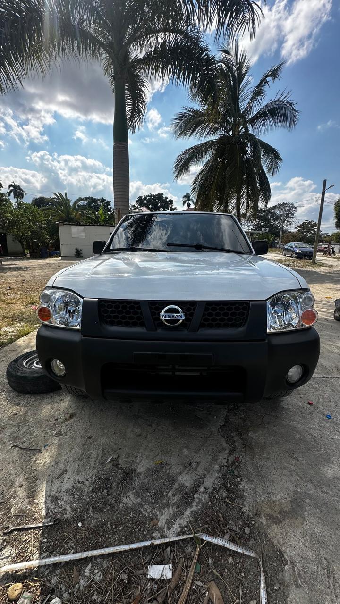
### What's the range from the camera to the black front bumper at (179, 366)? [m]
1.952 metres.

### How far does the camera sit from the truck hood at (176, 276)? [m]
2.074 metres.

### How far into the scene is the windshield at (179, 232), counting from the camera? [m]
3.169 metres.

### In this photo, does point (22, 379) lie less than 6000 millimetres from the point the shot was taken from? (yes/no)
Yes.

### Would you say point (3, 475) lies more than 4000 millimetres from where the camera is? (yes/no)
No.

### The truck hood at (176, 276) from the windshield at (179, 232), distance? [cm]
121.6 centimetres.

